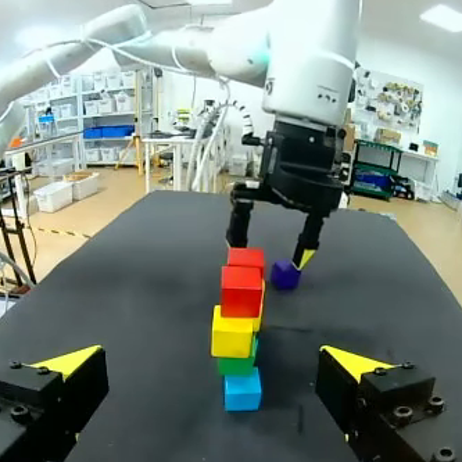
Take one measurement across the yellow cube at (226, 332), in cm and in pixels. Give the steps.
True size ≈ 3.0 cm
Edges: (212, 331), (252, 336)
Size in the image = √((252 − 212)² + (336 − 331)²) = 40 px
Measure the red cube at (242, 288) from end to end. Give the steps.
True size ≈ 3.9 cm
Edges: (242, 267), (242, 317)
Size in the image = 317 − 267 = 50 px
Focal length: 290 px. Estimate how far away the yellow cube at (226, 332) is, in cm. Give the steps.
Distance from the camera = focal length × true size / size in the image = 290 × 3.0 / 40 = 21.8 cm
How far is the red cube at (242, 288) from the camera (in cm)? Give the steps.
Distance from the camera = focal length × true size / size in the image = 290 × 3.9 / 50 = 22.6 cm
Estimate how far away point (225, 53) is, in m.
0.301
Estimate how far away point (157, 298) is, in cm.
38.0
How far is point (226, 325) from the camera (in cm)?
21.4
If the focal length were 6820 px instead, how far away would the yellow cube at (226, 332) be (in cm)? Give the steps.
Distance from the camera = focal length × true size / size in the image = 6820 × 3.0 / 40 = 511.5 cm
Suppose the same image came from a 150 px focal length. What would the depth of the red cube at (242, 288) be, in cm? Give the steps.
Distance from the camera = focal length × true size / size in the image = 150 × 3.9 / 50 = 11.7 cm
